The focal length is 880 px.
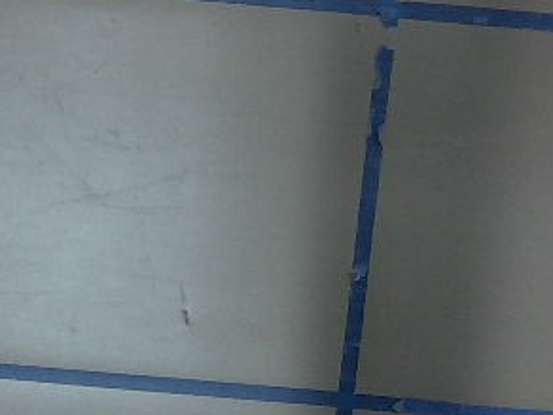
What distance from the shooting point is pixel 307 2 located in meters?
0.502

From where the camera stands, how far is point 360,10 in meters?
0.505

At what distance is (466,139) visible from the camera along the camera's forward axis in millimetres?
523

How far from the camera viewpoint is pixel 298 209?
1.725 ft

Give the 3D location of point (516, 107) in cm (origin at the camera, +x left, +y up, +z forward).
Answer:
(-13.9, 5.9, 52.1)

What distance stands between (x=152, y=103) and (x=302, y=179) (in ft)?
0.324

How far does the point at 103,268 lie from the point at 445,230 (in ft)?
0.679

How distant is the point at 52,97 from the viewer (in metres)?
0.505

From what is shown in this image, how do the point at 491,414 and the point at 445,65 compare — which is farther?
the point at 491,414

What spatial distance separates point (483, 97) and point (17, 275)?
11.66 inches

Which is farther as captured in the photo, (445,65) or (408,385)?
(408,385)

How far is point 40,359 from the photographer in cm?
53.5

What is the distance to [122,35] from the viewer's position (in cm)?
50.0

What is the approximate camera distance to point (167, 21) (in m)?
0.500

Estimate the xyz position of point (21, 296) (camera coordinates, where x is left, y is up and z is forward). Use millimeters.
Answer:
(155, -54, 527)

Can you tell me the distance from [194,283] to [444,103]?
0.598 feet

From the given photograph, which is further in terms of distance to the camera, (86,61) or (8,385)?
(8,385)

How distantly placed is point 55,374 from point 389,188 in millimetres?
233

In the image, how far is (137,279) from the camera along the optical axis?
52.9cm

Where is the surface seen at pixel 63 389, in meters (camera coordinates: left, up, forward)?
(0.132, -0.113, 0.540)

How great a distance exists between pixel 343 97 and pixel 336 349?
15.4 centimetres
